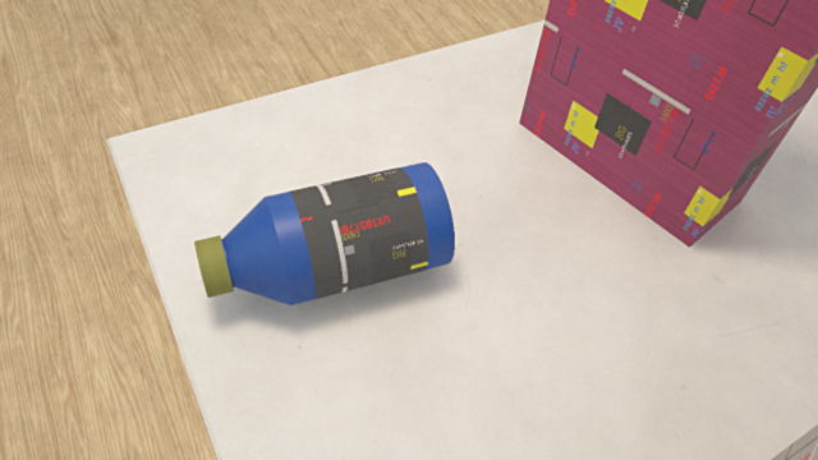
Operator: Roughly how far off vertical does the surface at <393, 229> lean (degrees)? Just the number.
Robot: 47
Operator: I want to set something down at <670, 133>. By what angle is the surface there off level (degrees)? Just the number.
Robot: 90
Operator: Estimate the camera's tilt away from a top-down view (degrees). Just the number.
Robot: 39
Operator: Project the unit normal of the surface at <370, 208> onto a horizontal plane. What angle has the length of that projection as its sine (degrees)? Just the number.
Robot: 18
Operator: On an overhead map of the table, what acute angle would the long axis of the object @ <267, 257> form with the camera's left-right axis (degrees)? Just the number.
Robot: 20
